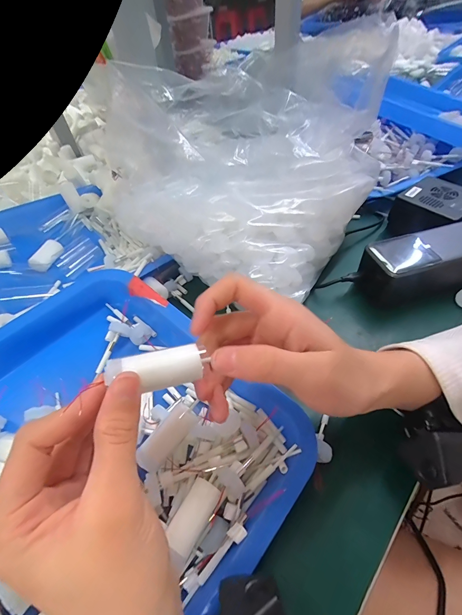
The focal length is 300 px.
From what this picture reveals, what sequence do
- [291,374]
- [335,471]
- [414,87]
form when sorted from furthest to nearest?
[414,87] → [335,471] → [291,374]

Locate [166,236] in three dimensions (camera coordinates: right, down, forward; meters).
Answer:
(-0.071, -0.078, 0.333)

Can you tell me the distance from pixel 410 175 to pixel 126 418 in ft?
1.685

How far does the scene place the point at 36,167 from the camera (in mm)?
505

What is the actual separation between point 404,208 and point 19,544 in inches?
17.51

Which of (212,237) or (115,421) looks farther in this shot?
(212,237)

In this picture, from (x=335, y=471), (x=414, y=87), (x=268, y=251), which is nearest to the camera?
(x=335, y=471)

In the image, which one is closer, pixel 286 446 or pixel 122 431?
pixel 122 431

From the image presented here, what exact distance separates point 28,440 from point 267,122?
412mm

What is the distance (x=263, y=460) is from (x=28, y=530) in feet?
0.486

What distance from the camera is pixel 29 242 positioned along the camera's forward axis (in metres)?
0.397

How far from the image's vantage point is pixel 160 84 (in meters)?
0.351

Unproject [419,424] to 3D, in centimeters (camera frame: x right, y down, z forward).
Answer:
(13.1, 8.1, 20.9)

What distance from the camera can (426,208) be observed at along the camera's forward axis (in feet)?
1.154

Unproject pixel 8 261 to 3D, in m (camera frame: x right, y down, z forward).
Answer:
(-0.264, -0.054, 0.357)

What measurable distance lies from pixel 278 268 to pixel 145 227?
0.550ft

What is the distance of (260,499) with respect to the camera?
20.3cm

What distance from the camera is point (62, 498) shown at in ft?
0.480

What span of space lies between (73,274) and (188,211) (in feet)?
0.526

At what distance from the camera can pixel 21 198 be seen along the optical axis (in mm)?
441

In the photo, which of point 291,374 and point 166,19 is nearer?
point 291,374

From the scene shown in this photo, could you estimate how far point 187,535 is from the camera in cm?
18.6

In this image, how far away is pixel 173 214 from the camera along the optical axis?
0.327 m
